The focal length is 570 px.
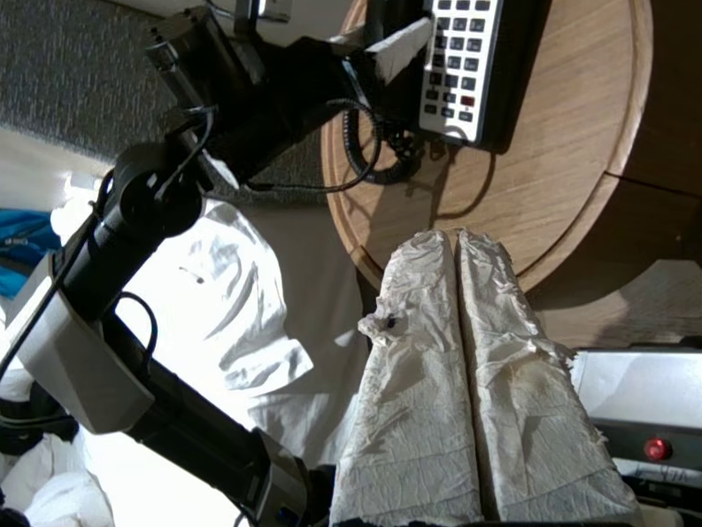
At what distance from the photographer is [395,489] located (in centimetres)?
7.2

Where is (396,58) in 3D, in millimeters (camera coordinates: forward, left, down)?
(477, -38, -170)

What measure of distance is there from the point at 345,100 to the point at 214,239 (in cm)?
50.6

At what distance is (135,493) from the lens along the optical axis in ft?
4.548

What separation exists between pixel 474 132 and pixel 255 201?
1.832ft

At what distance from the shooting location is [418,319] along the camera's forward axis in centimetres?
9.6

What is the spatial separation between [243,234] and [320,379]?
285mm

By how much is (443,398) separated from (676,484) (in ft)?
2.491

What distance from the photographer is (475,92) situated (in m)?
0.465

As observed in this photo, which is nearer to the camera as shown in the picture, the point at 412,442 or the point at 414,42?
the point at 412,442

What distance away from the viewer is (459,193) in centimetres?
53.5

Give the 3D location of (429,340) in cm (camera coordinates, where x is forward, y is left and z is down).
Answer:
(9.2, -1.3, 1.3)

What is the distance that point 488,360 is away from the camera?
0.286ft

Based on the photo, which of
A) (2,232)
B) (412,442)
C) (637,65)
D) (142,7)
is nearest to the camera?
(412,442)

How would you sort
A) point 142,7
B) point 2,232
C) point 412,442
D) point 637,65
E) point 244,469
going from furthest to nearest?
point 2,232
point 142,7
point 244,469
point 637,65
point 412,442

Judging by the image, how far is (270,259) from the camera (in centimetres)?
95.0

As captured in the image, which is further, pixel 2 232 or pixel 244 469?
pixel 2 232

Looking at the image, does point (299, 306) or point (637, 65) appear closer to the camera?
point (637, 65)

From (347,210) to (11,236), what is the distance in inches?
32.04

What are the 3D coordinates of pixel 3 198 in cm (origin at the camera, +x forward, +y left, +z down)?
(115.9, 67.2, -12.4)

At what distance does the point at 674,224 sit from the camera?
1.569 ft

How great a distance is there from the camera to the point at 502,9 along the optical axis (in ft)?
1.413

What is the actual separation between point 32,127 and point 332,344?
55.8cm
